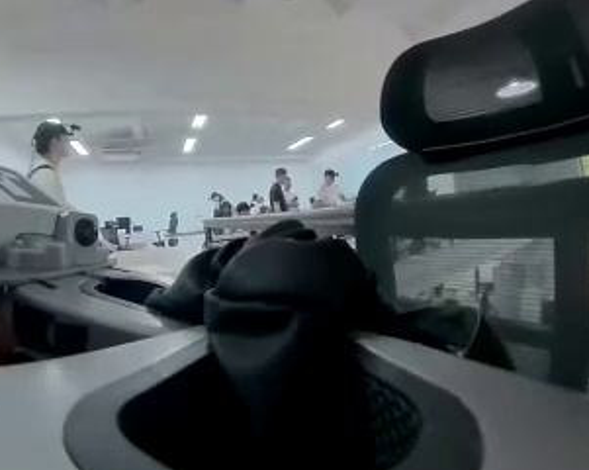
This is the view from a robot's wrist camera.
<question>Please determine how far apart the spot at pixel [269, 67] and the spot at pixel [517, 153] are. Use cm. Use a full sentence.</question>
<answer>Measured in 3D, the distance from the spot at pixel [269, 67] to the spot at pixel [517, 153] is 362.1 centimetres.</answer>
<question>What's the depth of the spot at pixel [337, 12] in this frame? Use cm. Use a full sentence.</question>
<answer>Looking through the camera, the spot at pixel [337, 12] is about 338.3 centimetres away.</answer>
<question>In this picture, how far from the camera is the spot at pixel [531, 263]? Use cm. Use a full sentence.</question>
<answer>The depth of the spot at pixel [531, 263] is 24.4 centimetres.</answer>
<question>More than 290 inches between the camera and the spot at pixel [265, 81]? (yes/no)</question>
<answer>No.</answer>
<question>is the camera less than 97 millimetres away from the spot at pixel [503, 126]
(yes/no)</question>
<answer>No.</answer>
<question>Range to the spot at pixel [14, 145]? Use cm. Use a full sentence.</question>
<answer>The estimated depth of the spot at pixel [14, 145] from the camera is 403.0 centimetres.</answer>
